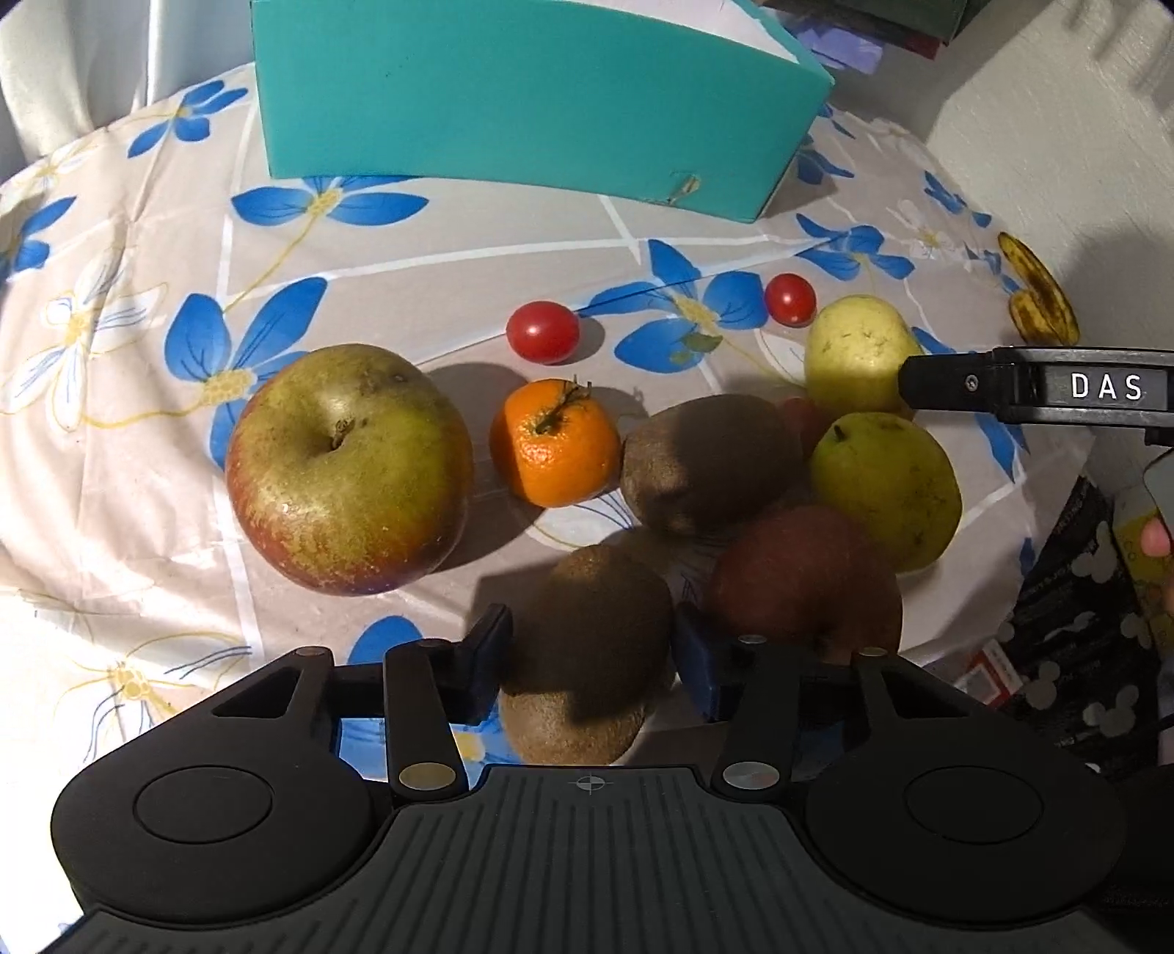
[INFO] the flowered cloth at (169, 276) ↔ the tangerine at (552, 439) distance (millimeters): 212
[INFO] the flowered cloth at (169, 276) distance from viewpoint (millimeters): 192
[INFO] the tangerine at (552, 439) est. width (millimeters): 38
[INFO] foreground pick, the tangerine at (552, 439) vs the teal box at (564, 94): tangerine
